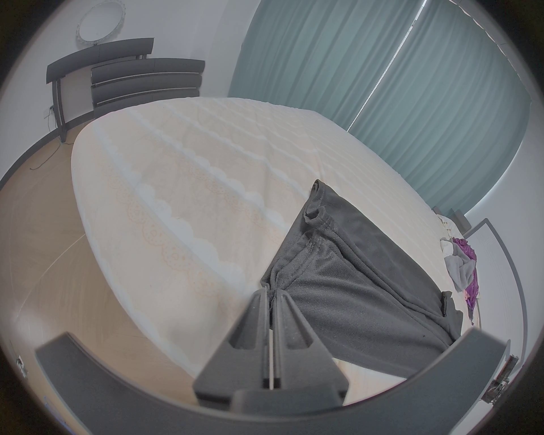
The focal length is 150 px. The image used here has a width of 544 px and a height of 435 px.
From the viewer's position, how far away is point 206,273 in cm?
10.2

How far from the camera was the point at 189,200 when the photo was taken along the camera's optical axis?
131 millimetres

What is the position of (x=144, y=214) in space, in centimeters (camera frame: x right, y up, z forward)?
(-11.2, 0.3, 10.6)

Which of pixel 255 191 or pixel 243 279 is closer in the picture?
pixel 243 279

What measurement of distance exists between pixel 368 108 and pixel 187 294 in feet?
5.725

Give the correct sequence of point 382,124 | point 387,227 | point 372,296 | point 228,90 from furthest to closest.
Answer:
point 228,90, point 382,124, point 387,227, point 372,296

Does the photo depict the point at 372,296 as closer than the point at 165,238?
No

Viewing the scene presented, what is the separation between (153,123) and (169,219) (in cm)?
21.4

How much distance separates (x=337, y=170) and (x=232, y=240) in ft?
0.976

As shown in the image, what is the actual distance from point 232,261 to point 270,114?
1.622ft

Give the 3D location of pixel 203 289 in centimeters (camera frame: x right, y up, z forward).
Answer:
(-4.9, -5.2, 9.4)

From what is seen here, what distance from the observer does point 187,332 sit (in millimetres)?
75

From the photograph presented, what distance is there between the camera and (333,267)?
0.135 metres

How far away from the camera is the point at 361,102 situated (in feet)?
3.382

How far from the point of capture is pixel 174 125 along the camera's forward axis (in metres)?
0.201

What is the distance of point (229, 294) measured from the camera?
10.0cm

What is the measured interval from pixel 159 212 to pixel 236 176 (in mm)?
98

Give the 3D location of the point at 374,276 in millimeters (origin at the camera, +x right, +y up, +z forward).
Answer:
(127, -72, 151)

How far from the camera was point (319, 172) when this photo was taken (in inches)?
10.58

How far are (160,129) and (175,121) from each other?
0.140ft

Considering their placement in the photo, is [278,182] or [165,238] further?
[278,182]

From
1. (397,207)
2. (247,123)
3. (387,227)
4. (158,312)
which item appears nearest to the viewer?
(158,312)

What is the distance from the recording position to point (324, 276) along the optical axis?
12.5cm
